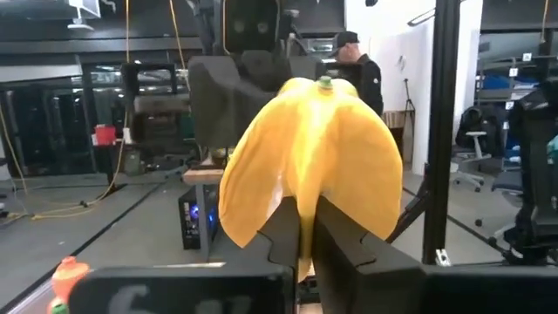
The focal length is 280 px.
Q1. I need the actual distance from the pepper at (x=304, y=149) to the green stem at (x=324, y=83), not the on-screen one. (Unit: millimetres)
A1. 27mm.

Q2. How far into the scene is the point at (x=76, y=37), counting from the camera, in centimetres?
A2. 422.9cm.

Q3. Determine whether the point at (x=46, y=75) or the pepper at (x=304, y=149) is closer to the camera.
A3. The pepper at (x=304, y=149).

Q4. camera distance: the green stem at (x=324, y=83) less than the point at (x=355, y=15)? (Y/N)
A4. Y.

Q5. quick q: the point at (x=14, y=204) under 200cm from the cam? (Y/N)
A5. N.

